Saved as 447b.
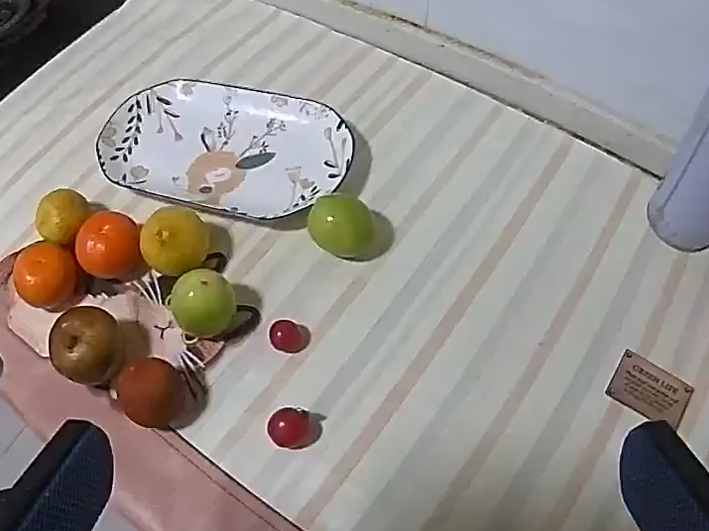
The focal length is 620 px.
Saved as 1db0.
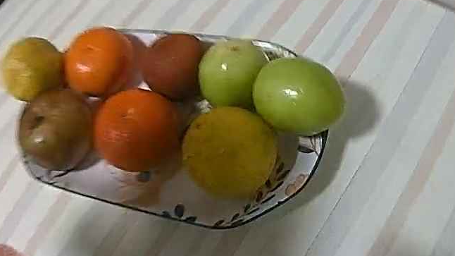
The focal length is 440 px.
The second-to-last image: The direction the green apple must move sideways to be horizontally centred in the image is right.
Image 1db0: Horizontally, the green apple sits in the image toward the right.
